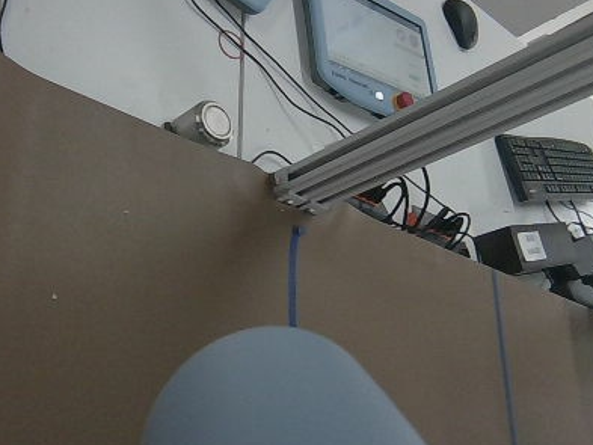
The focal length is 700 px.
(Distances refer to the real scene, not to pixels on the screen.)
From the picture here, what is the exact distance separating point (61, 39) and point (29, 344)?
0.34m

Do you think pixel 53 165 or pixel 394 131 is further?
pixel 394 131

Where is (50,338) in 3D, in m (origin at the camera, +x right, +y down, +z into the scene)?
(-0.190, 0.090, 0.538)

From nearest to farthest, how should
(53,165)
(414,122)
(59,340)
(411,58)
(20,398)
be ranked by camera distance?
(20,398)
(59,340)
(53,165)
(414,122)
(411,58)

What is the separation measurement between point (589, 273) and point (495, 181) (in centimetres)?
24.3

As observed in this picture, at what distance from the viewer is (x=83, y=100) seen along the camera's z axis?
622 millimetres

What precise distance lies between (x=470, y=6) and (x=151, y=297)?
1061 mm

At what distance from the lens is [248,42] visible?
3.038 feet

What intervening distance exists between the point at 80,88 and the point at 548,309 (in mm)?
789

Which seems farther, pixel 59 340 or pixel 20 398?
pixel 59 340

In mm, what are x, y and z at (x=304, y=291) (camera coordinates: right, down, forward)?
(8, 74, 748)

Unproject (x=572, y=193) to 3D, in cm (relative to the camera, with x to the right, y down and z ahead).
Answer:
(60.0, -6.3, 154.0)

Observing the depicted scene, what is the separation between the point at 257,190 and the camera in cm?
74.4

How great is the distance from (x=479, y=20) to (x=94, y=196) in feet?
3.68

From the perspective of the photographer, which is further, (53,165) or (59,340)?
(53,165)

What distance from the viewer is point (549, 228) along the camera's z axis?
51.14 inches

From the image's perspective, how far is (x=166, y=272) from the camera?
2.073 feet

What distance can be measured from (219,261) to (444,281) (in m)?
0.38

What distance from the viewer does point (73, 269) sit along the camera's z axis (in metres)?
0.57

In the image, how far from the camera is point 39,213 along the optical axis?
563 millimetres

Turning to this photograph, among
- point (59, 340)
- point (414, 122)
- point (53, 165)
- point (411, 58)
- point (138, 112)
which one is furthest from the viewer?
point (411, 58)

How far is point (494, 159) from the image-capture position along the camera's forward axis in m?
1.38

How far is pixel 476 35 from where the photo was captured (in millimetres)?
1397
